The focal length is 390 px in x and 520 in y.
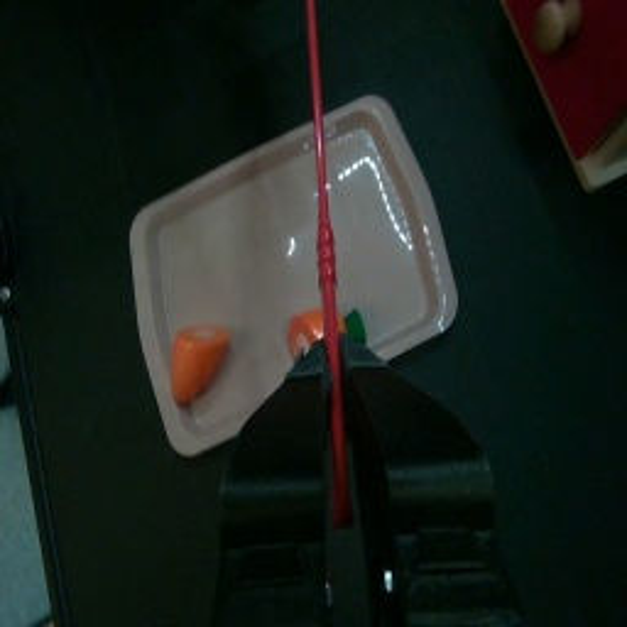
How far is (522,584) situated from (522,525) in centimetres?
2.6

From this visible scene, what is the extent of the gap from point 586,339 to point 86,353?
0.365 meters

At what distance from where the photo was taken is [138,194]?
0.319 m

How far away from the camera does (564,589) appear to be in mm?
235

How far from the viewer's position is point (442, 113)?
1.006ft

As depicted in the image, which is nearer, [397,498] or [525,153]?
[397,498]

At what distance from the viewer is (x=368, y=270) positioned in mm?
285

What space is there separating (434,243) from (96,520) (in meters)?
0.282

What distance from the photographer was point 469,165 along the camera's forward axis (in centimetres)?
29.6

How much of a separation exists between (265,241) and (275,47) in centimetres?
13.7

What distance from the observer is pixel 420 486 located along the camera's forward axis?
0.072 metres

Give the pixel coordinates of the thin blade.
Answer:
[319,172]

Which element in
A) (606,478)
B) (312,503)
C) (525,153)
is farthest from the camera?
(525,153)

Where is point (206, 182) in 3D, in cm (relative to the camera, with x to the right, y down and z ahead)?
(-8.5, -7.6, 30.1)

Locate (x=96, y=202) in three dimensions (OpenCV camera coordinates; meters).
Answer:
(-0.185, -0.069, 0.322)

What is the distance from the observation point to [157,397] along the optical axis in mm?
274

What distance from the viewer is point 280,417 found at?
0.091 m
